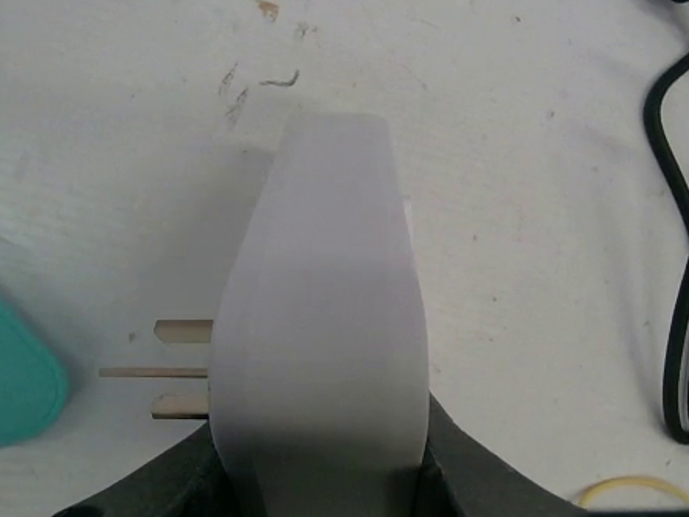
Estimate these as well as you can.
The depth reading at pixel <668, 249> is 297 mm.
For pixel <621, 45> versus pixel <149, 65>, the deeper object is pixel <621, 45>.
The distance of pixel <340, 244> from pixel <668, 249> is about 256 mm.
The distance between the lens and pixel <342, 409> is 82 mm.
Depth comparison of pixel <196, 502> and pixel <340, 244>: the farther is pixel <340, 244>.
